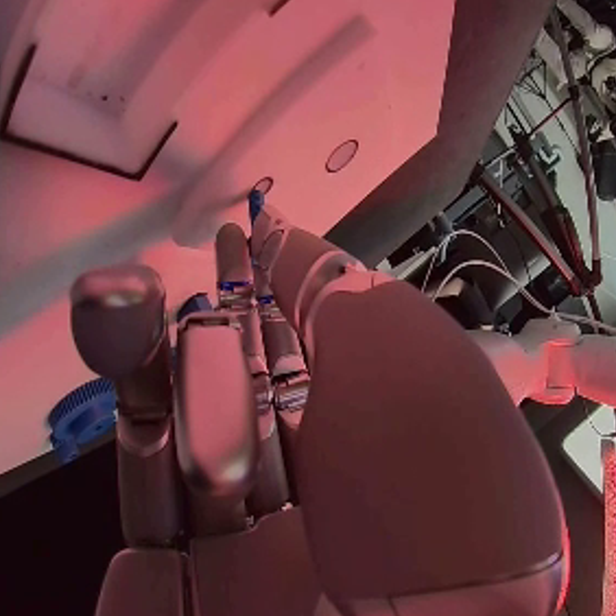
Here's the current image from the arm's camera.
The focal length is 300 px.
1. Is it the case that point [352, 27] is closer to the camera than point [601, 261]? Answer yes or no.
yes
2. Is it the case that point [171, 228] is closer to the camera than point [191, 143]? Answer yes or no.
no
3. Is it the case that point [154, 237] is closer to the camera than point [291, 178]? Answer yes or no.
yes
4. How far from the camera would you say point [156, 245] is?
129 millimeters
5. Point [191, 143] from point [601, 261], distance?
839 millimeters
